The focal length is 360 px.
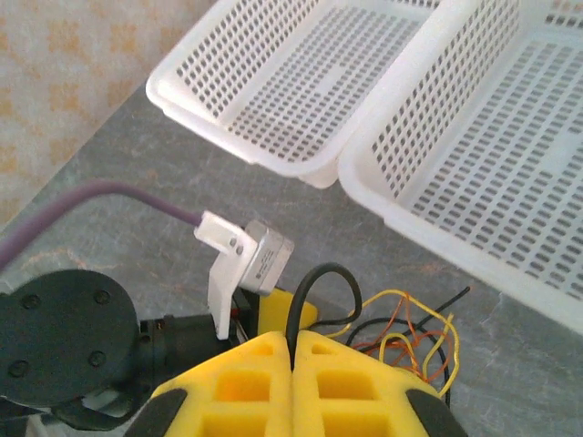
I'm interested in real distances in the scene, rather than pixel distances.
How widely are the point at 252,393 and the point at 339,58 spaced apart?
1.553 ft

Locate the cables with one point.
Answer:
[400,339]

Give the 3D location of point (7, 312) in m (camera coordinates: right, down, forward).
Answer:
(-0.119, 0.040, 0.146)

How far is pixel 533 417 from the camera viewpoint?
0.263 m

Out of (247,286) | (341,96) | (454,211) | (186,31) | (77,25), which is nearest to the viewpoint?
(247,286)

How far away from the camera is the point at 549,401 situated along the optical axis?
265 mm

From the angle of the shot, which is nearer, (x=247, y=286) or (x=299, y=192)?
(x=247, y=286)

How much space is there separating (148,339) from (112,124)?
18.22 inches

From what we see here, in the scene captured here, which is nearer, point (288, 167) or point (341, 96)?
point (288, 167)

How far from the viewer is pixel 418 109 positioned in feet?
1.033

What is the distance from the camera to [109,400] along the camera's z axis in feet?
0.559

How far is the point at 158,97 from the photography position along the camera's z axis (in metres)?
0.388

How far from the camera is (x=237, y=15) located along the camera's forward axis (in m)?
0.446

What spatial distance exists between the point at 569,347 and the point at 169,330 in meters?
0.299

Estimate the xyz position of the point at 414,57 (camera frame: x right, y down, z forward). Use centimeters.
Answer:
(10.2, -13.6, 30.5)

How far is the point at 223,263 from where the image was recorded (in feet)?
0.801

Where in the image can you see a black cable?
(310,276)

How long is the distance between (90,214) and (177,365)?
365 mm

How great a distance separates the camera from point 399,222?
0.247m
